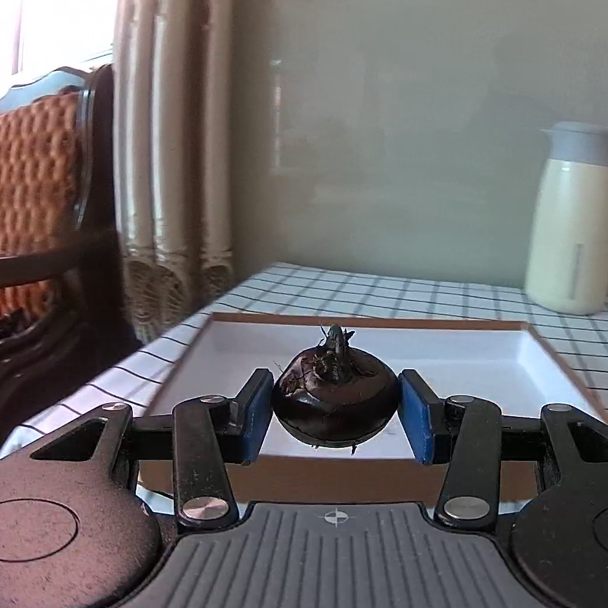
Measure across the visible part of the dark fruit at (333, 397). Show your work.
Real span: about 3.7 cm
Edge pixels: (295, 437), (374, 356)
Span in pixels = sqrt((374 - 295)^2 + (437 - 356)^2) = 113 px
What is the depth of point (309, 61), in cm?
70.9
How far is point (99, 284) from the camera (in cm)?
74.4
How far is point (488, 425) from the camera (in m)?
0.088
